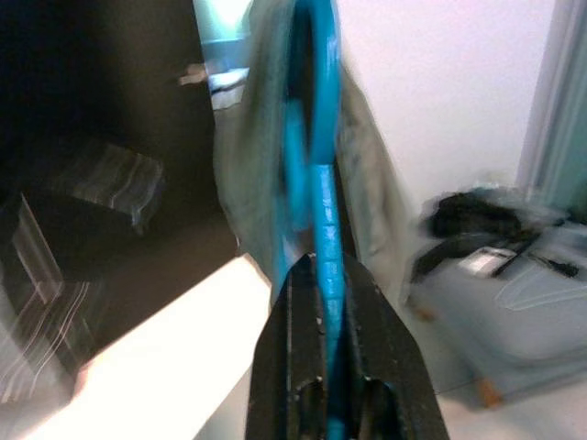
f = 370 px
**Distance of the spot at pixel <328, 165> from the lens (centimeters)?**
10.1

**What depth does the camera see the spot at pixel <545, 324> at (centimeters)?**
78.6

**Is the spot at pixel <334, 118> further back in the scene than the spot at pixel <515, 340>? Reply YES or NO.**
NO

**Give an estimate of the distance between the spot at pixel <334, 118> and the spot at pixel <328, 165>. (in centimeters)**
1.2

